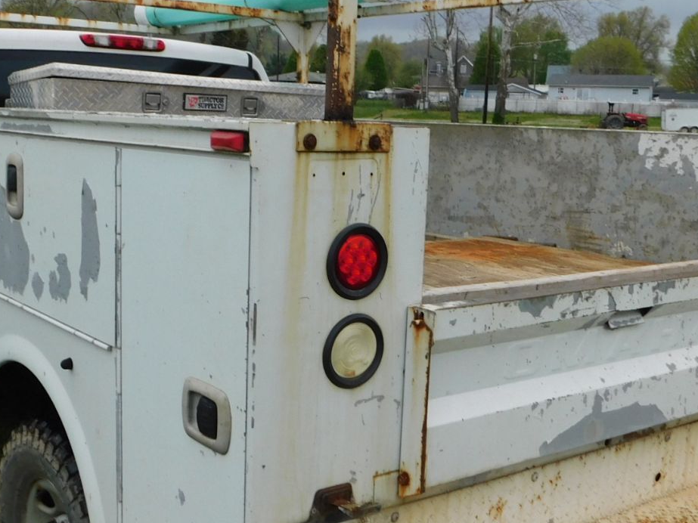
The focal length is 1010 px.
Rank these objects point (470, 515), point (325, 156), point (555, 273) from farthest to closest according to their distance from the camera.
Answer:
point (555, 273)
point (470, 515)
point (325, 156)

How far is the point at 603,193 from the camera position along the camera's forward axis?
362 centimetres

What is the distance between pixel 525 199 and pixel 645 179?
0.59 m

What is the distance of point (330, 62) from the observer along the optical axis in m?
1.95

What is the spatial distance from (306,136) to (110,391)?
0.85m

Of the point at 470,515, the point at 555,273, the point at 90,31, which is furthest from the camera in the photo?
the point at 90,31

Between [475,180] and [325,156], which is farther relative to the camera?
[475,180]

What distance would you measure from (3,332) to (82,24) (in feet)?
8.73

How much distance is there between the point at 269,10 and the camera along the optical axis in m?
4.50

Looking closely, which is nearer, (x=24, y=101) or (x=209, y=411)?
(x=209, y=411)

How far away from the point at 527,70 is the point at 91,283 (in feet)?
164

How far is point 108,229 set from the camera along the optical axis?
2272mm

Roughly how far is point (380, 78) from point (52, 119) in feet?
153

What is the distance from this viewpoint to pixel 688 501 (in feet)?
8.94

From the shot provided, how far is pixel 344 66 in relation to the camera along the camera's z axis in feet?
6.41

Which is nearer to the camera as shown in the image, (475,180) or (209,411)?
(209,411)

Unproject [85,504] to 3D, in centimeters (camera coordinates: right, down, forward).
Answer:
(-67, 62, 254)

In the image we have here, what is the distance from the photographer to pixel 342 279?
195 cm

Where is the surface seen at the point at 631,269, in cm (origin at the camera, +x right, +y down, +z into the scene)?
(79, 2, 285)

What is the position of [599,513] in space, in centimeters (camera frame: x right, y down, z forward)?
(63, 64, 256)

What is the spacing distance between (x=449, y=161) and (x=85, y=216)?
2.10 metres

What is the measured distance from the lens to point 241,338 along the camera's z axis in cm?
186

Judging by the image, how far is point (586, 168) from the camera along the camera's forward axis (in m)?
3.69
